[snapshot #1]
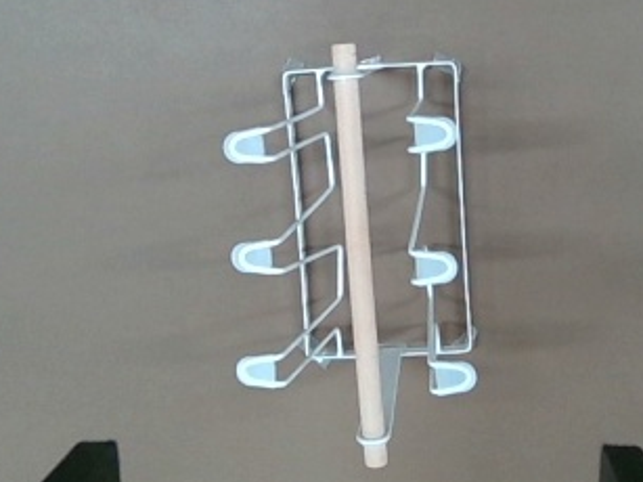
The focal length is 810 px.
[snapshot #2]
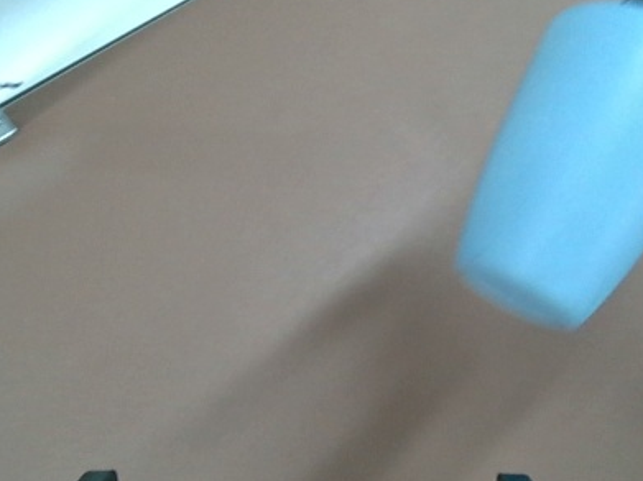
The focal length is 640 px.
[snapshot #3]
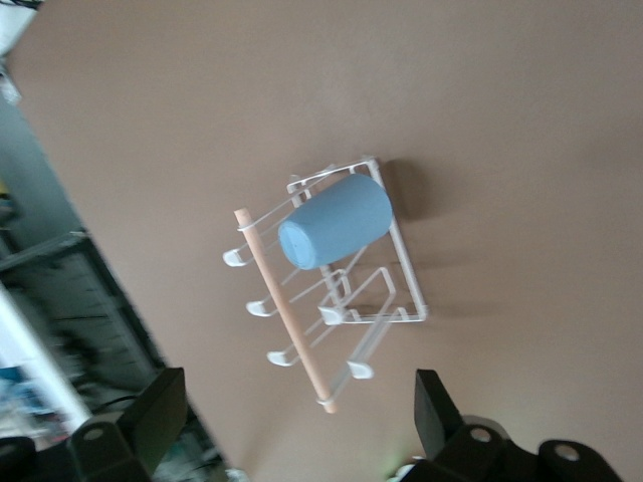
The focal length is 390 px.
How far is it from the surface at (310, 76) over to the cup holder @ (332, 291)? 29.9 centimeters.
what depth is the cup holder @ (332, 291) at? 58.6 centimeters.
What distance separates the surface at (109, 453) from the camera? 9.7 centimeters.
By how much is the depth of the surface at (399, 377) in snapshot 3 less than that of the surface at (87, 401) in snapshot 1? 10.0 centimeters.
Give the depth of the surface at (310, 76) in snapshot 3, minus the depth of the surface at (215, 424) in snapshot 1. -23.8 centimeters.
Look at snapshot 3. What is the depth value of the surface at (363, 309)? 58.8 centimeters.
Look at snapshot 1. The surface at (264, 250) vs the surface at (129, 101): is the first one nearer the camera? Yep.
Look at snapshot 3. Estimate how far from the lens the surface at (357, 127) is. 46.3 centimeters.
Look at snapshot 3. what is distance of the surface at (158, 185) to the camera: 70.2 centimeters.
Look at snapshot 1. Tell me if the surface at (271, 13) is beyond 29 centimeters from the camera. Yep.
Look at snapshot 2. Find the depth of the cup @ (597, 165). 25.5 centimeters.
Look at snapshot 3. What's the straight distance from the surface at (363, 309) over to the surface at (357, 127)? 26.9 centimeters.
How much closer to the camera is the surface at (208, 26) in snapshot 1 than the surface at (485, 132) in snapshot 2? 17.7 centimeters.
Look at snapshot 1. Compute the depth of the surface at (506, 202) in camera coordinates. 62.2 centimeters.
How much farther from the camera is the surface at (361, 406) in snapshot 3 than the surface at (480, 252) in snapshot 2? 41.8 centimeters.
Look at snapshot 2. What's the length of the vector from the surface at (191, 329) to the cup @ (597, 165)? 50.1 centimeters.
